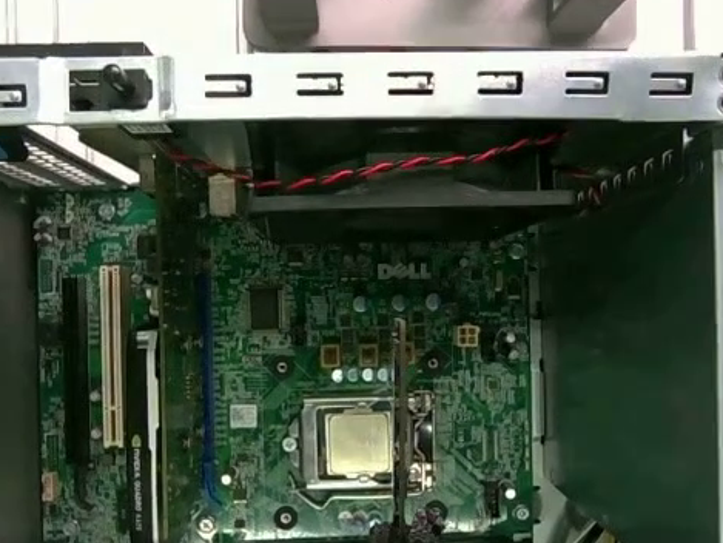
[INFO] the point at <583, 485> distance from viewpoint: 26.2 cm
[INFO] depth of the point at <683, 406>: 18.3 cm
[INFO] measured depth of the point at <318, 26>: 31.7 cm
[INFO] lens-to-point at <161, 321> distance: 23.1 cm
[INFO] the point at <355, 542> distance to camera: 29.9 cm
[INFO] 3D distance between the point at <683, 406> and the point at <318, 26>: 24.5 cm
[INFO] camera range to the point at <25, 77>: 14.8 cm
